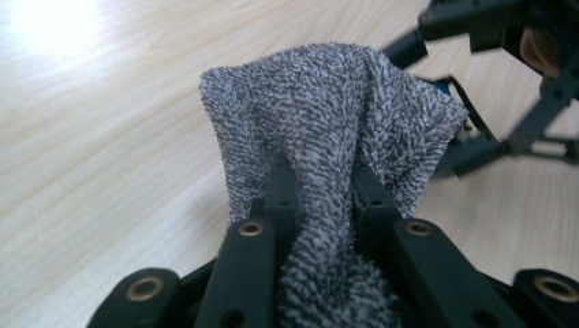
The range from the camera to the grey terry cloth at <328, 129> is 9 cm.
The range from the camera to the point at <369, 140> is 10 cm.
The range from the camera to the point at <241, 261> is 6 cm.
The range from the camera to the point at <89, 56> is 20 cm.
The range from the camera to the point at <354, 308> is 7 cm.
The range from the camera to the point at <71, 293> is 14 cm.
